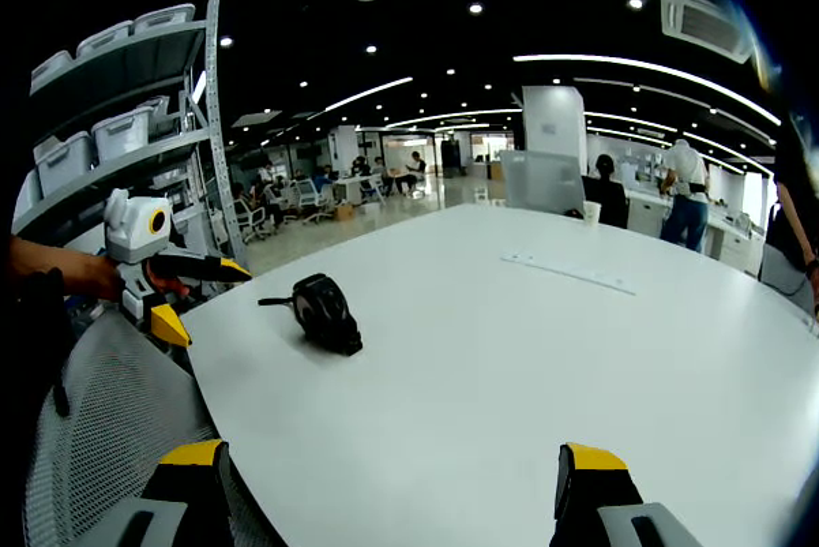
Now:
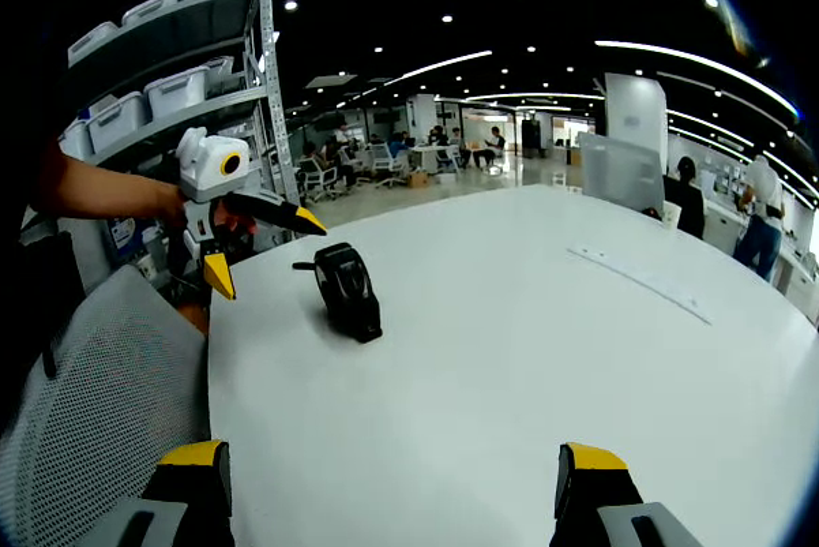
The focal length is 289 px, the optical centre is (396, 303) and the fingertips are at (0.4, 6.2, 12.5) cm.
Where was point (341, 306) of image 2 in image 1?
[325, 327]
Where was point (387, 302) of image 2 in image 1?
[361, 321]
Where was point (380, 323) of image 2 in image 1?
[360, 338]
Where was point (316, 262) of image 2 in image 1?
[297, 292]
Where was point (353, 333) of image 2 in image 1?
[338, 349]
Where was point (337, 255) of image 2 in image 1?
[316, 284]
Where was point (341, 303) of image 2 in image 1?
[325, 324]
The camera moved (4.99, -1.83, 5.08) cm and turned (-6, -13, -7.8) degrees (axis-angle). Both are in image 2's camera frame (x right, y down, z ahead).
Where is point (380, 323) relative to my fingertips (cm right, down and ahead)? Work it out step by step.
Match in image 1: (360, 338)
Lens distortion: small
Corrected for the turn = (360, 338) rotated by (6, 13, 7.8) degrees = (423, 307)
Disparity in x = 423 - 380 = 43 px
Pixels from centre = 423 - 396 = 27 px
Depth = (focal length × move right - pixels from centre × move ahead) / disparity = (289 × 4.99 - 27 × 5.08) / 43 = (1442.11 - 137.16) / 43 = 1304.95 / 43 = 30.3 cm
Right of the camera = (x - centre x) × depth / focal length = (380 - 396) × 30.3 / 289 = -1.7 cm
Down from the camera = (y - centre y) × depth / focal length = (323 - 303) × 30.3 / 289 = 2.1 cm
From the fingertips = (right, down, depth) - fingertips = (-1.7, 2.1, 30.3) - (0.4, 6.2, 12.5) = (-2.1, -4.1, 17.8) cm
Between the fingers? no
